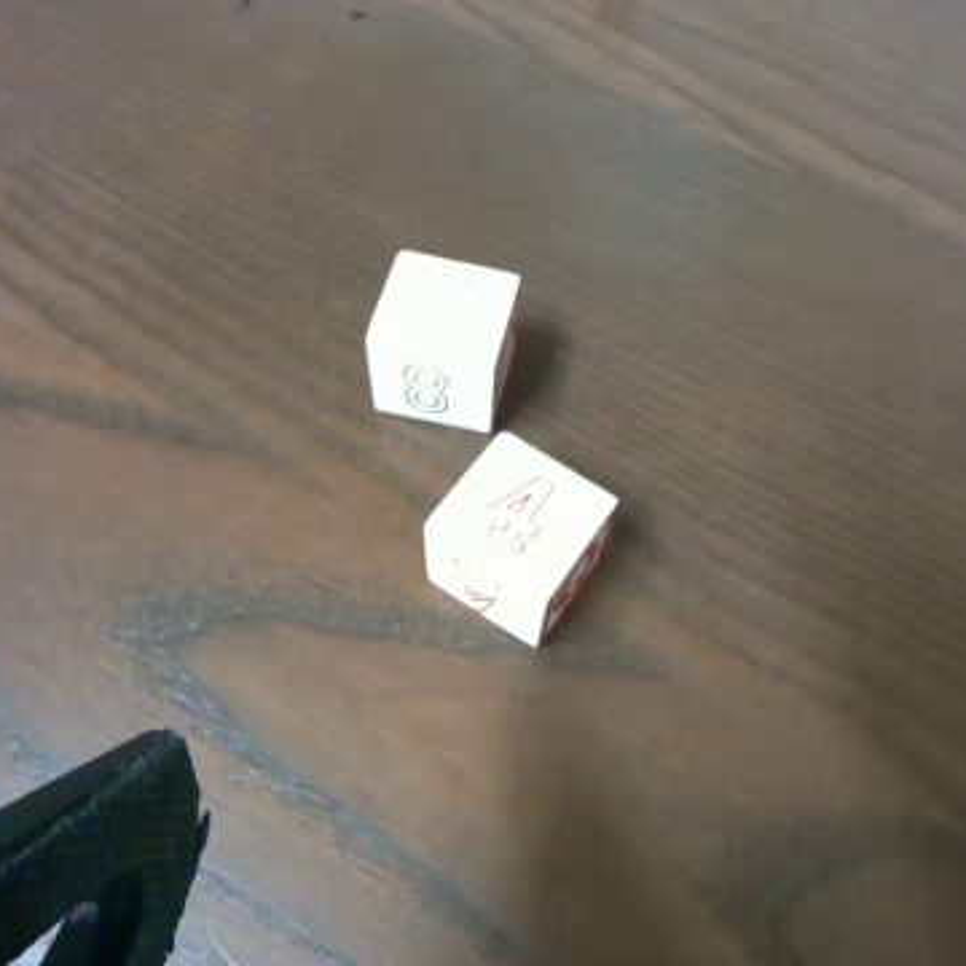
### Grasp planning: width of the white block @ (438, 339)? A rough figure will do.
about 3 centimeters

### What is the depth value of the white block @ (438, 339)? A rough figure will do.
about 20 centimeters

